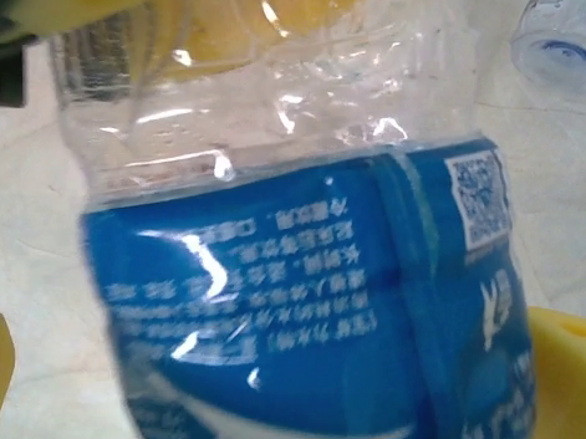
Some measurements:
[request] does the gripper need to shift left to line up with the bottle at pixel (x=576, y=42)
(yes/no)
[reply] No
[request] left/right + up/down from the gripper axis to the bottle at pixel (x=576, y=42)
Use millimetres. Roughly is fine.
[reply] Right: 147 millimeters / up: 20 millimeters
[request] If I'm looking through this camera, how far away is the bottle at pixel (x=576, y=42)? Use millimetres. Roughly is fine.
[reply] 217 millimeters
